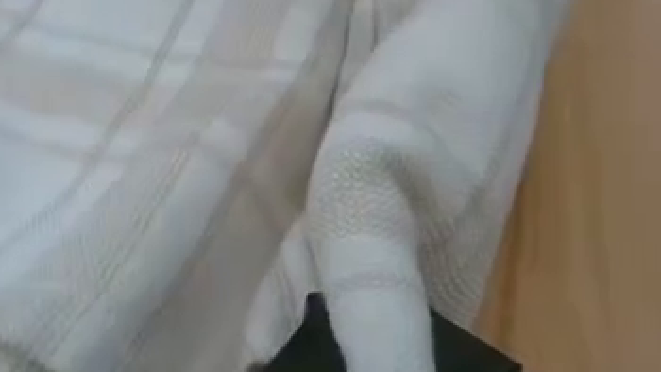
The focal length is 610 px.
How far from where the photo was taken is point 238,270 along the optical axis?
120 mm

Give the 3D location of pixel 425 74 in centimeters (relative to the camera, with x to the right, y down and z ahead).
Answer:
(1.8, -2.1, 11.7)

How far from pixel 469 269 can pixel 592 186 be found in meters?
0.06

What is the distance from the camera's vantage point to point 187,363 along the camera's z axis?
109 millimetres

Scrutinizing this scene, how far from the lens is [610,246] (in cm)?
14.1

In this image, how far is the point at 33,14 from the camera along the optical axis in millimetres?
156

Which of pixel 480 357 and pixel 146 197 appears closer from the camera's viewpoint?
pixel 480 357

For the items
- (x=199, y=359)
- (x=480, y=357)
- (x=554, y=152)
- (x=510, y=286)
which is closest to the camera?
(x=480, y=357)

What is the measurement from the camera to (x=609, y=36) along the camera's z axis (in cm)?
18.6

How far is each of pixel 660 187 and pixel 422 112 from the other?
0.08 meters

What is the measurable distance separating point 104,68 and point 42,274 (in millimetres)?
59

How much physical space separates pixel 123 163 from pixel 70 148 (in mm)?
14

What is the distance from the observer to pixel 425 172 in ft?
0.34

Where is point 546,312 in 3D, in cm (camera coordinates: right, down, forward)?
(4.5, 2.7, 12.9)

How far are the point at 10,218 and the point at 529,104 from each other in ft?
0.36

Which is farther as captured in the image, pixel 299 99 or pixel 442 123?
pixel 299 99

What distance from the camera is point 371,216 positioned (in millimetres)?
96

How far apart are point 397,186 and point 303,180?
0.04 m

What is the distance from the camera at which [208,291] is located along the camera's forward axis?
11.6 centimetres

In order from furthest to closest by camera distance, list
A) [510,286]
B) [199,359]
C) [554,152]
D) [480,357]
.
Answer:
[554,152] → [510,286] → [199,359] → [480,357]

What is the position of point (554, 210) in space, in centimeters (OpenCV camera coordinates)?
(5.2, 0.6, 14.5)

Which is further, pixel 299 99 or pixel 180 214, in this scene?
pixel 299 99

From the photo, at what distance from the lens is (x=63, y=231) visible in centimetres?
11.6
